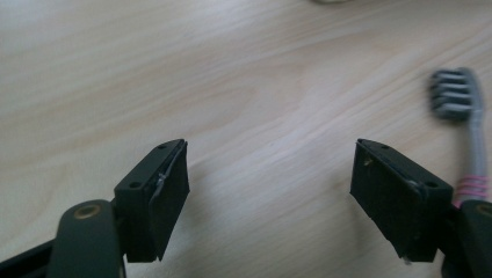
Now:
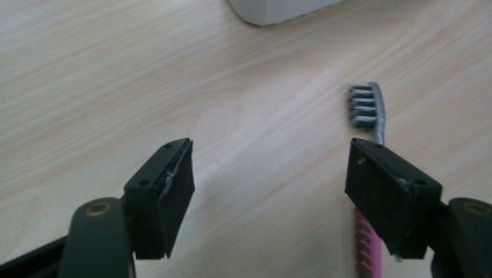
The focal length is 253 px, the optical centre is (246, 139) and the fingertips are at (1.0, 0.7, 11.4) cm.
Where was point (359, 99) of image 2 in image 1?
[448, 84]
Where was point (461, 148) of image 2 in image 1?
out of view
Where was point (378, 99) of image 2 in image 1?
[474, 85]
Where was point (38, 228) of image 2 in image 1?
[65, 199]
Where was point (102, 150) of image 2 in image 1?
[142, 119]
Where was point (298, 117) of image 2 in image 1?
[369, 102]
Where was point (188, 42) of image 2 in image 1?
[244, 14]
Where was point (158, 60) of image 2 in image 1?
[210, 31]
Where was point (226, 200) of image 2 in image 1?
[282, 189]
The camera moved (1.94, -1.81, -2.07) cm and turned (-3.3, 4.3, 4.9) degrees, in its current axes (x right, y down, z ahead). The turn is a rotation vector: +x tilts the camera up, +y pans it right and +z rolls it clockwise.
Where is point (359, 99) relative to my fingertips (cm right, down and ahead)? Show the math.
Same point in image 1: (448, 84)
Lens distortion: small
With the camera's turn undone = (448, 84) rotated by (3.3, -4.3, -4.9) degrees = (416, 56)
Parallax in x = 416 - 359 = 57 px
Pixels from centre = 416 - 246 = 170 px
Depth = (focal length * move right - pixels from centre * move ahead) / parallax = (253 * 1.94 - 170 * (-2.07)) / 57 = (490.82 - (-351.9)) / 57 = 842.72 / 57 = 14.8 cm
Right of the camera = (x - centre x) * depth / focal length = (359 - 246) * 14.8 / 253 = 6.6 cm
Down from the camera = (y - centre y) * depth / focal length = (99 - 139) * 14.8 / 253 = -2.3 cm
From the fingertips = (right, down, depth) - fingertips = (6.6, -2.3, 14.8) - (1.0, 0.7, 11.4) = (5.6, -3.0, 3.4) cm
Between the fingers? no
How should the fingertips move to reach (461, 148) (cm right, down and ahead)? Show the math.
Same point in image 1: out of view, so can't triangulate
Depth ≈ 14.8 cm
Right of the camera = (x - centre x) * depth / focal length = (461 - 246) * 14.8 / 253 = 12.6 cm
Down from the camera = (y - centre y) * depth / focal length = (148 - 139) * 14.8 / 253 = 0.5 cm
From the fingertips = (right, down, depth) - fingertips = (12.6, 0.5, 14.8) - (1.0, 0.7, 11.4) = (11.6, -0.2, 3.4) cm
Between the fingers? no
